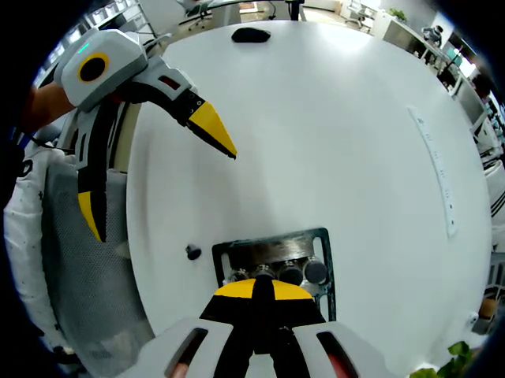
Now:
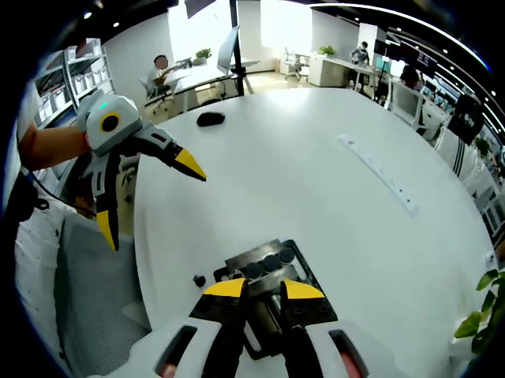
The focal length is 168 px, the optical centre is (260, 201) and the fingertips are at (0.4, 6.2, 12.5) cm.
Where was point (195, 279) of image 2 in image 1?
[189, 251]
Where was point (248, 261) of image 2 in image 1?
[263, 258]
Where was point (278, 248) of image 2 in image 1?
[307, 249]
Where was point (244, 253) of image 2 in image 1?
[259, 244]
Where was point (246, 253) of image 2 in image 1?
[262, 244]
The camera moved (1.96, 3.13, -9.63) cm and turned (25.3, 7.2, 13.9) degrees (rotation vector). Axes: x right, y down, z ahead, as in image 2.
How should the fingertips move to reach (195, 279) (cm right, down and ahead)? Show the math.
In image 1: (189, 251)
Lens distortion: noticeable, but triangulation still works here
With the camera's turn undone = (189, 251) rotated by (-25.3, -7.2, -13.9) degrees = (165, 388)
Disparity in y = 388 - 279 = 109 px
Pixels from centre = 388 - 201 = 187 px
Depth = (focal length * move down - pixels from centre * move ahead) / disparity = (168 * 3.13 - 187 * (-9.63)) / 109 = (525.84 - (-1800.81)) / 109 = 2326.65 / 109 = 21.3 cm
Right of the camera: about -9.5 cm
Down from the camera: about 11.4 cm
Offset = (right, down, depth) - fingertips = (-9.5, 11.4, 21.3) - (0.4, 6.2, 12.5) = (-9.9, 5.2, 8.8) cm
If I closed now, would that point be between the fingertips? no
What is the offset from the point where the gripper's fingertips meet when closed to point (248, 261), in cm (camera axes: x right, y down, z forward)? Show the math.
In image 1: (263, 258)
Lens distortion: small
With the camera's turn undone = (263, 258) rotated by (-25.3, -7.2, -13.9) degrees = (268, 362)
Disparity in y = 362 - 261 = 101 px
Pixels from centre = 362 - 201 = 161 px
Depth = (focal length * move down - pixels from centre * move ahead) / disparity = (168 * 3.13 - 161 * (-9.63)) / 101 = (525.84 - (-1550.43)) / 101 = 2076.27 / 101 = 20.6 cm
Right of the camera: about -1.5 cm
Down from the camera: about 7.7 cm
Offset = (right, down, depth) - fingertips = (-1.5, 7.7, 20.6) - (0.4, 6.2, 12.5) = (-1.9, 1.5, 8.1) cm
If I closed now, would that point be between the fingertips? no
